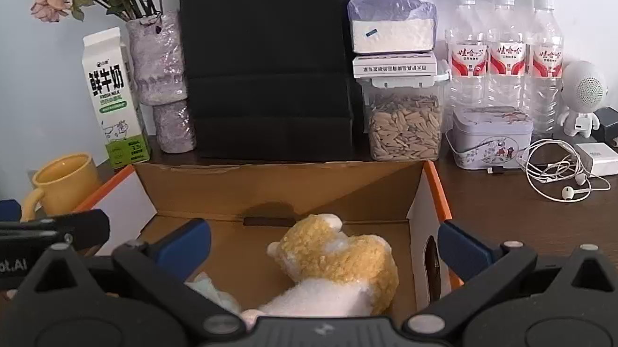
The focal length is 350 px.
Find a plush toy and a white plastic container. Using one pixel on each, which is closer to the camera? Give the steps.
Plush toy: at (344, 276), depth ≈ 20.9 cm
White plastic container: at (404, 109), depth ≈ 44.0 cm
Compare the depths: 20.9 < 44.0
Closer: plush toy
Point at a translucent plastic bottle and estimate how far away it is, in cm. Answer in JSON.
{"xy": [506, 45], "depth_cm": 43.9}
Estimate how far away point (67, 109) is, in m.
0.76
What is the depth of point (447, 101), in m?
0.47
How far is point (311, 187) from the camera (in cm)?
33.9
